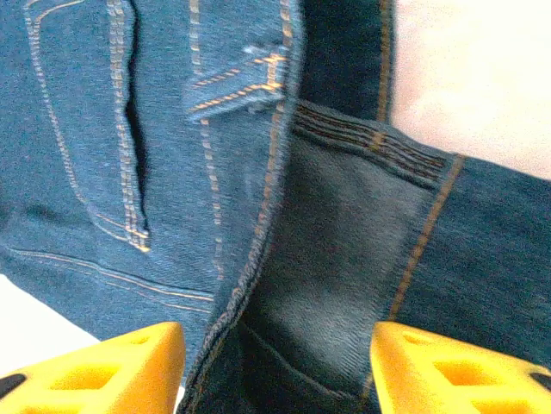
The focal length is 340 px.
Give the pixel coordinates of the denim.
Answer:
(344, 223)

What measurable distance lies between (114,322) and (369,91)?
19.2 centimetres

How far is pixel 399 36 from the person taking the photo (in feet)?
0.390

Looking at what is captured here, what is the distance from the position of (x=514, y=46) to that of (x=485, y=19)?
0.041 feet

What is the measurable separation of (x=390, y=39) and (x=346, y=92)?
2.3 cm

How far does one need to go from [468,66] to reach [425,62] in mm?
14

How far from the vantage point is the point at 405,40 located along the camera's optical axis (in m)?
0.118

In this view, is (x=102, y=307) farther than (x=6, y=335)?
No

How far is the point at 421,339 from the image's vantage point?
0.258 ft

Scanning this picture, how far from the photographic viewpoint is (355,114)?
0.127 meters

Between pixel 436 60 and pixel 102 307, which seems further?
pixel 102 307

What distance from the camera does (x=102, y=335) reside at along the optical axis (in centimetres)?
22.0

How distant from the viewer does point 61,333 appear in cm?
28.0

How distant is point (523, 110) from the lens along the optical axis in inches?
3.95

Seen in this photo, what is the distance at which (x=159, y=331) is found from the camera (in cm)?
8.2

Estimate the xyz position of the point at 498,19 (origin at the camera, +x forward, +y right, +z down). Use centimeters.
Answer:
(10.3, 6.8, -5.8)

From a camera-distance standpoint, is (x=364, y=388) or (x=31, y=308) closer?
(x=364, y=388)

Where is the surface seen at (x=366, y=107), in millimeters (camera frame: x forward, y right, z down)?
(125, 34, -38)
